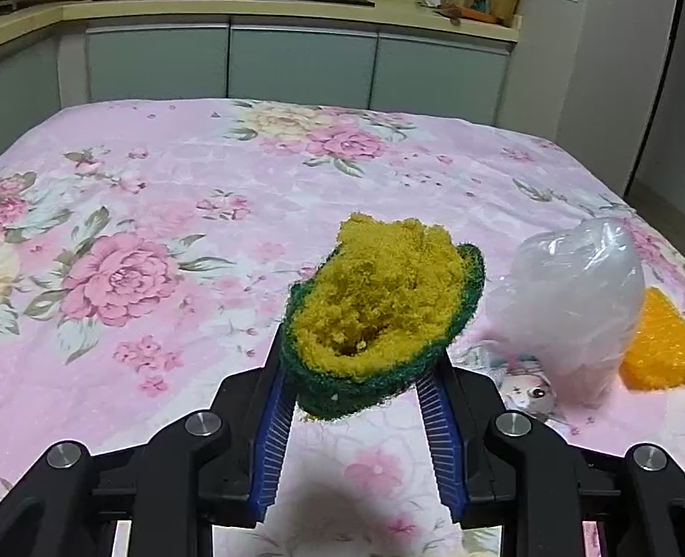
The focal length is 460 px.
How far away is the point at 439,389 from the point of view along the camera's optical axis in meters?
0.088

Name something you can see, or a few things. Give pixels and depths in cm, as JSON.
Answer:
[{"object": "sponge", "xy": [383, 305], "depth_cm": 8.7}]

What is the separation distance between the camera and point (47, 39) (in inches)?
31.21

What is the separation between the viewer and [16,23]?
2.038 feet

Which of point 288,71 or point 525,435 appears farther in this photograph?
point 288,71

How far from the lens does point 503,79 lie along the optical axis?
3.703 ft

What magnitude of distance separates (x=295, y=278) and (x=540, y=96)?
0.983m

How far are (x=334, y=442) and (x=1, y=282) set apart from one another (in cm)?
22.1

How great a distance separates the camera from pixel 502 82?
3.714ft

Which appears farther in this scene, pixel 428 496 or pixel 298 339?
pixel 428 496

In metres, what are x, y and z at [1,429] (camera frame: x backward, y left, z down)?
(-0.162, 0.155, 0.074)

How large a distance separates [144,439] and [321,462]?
76 mm

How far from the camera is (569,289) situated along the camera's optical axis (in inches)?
7.16

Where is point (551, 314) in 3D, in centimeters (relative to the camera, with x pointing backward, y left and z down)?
(-19.2, -9.3, 1.8)

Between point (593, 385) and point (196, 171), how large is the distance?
32.8 cm

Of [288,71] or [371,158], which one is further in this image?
[288,71]

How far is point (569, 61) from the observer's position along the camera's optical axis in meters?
0.869

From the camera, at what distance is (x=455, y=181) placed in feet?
1.341
